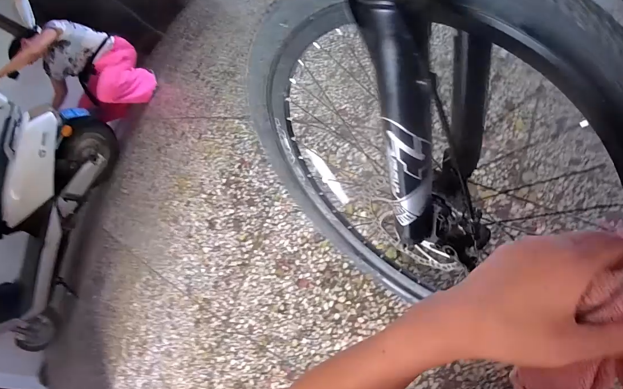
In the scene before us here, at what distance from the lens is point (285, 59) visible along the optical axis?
0.393 metres

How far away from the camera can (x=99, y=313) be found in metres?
1.337

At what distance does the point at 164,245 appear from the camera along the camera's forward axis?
120.5 centimetres

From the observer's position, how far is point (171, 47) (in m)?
1.963

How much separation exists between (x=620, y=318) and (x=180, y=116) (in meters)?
1.629

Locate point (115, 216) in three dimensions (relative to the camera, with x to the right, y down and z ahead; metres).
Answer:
(-0.980, 0.060, 1.558)

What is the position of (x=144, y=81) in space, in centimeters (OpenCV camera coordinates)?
(-95.4, -67.1, 176.5)

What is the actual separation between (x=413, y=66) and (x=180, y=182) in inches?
48.33

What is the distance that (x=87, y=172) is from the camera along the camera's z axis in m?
1.656

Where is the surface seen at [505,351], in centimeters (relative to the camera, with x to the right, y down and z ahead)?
(10.1, 8.0, 14.9)

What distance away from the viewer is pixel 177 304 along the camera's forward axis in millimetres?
1067

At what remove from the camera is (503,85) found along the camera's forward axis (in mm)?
723

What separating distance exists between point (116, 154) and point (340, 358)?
186.9 centimetres

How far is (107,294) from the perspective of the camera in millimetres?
1390

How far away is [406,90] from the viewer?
0.717 ft

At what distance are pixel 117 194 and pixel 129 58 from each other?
74.1 cm
